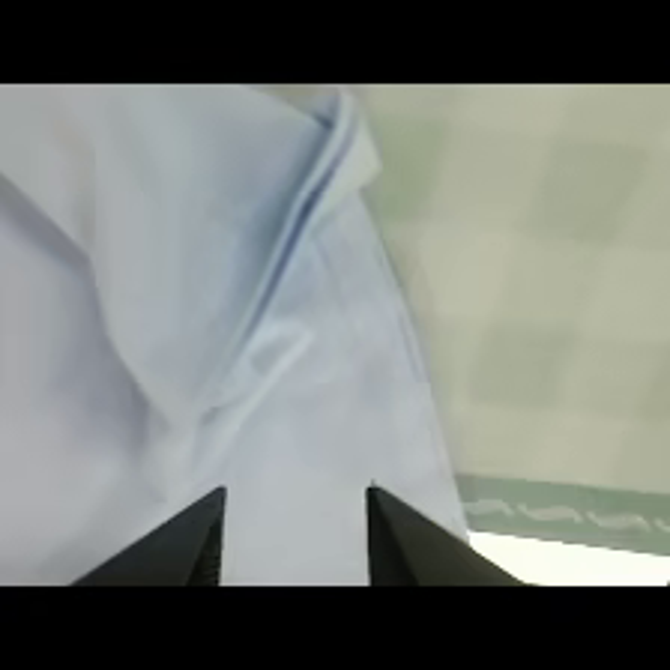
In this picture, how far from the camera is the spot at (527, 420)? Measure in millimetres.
330 mm or so.

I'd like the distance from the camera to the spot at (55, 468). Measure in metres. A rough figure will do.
Approximately 0.35 m.

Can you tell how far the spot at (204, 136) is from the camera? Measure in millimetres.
It's roughly 272 mm from the lens.

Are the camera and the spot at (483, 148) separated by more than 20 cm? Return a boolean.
true

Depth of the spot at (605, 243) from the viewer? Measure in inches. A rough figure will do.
Looks like 11 in.

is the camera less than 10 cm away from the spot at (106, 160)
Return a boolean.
false

